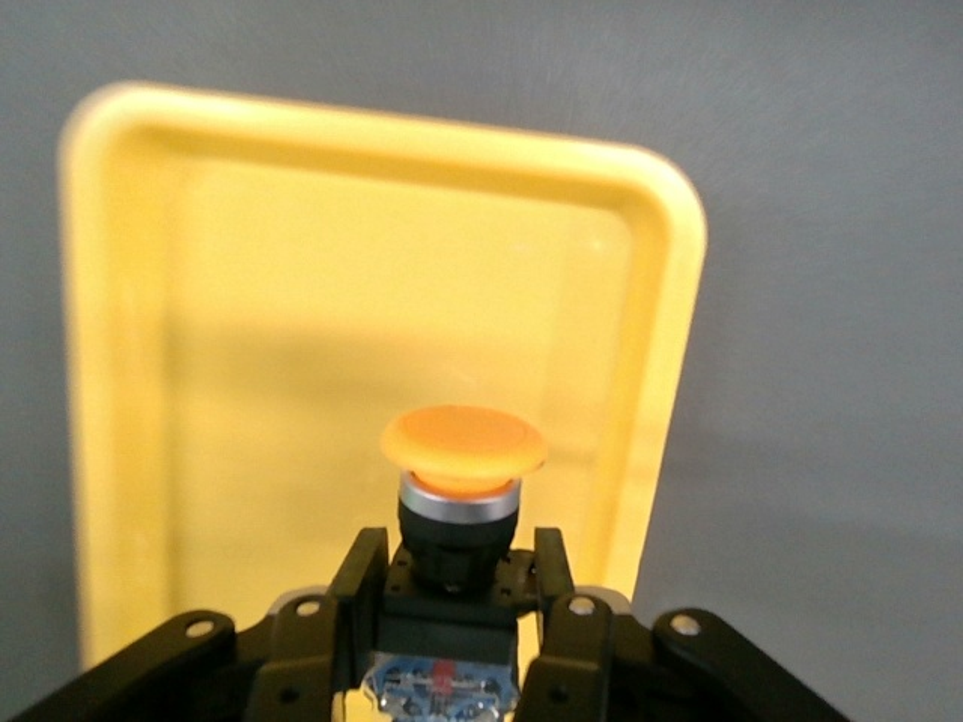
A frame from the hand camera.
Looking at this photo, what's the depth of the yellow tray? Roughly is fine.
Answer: 278 mm
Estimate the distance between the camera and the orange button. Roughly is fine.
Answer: 125 mm
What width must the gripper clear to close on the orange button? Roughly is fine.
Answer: 36 mm
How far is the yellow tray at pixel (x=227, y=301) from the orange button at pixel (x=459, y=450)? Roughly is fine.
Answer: 200 mm
